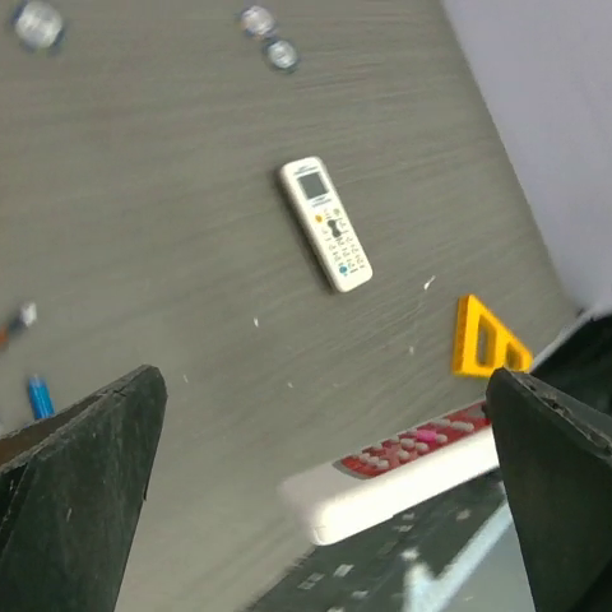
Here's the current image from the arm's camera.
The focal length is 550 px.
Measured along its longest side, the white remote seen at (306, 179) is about thirteen centimetres.
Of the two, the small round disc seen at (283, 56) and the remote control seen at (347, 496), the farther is the small round disc.
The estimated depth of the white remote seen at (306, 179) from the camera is fifty-two centimetres.
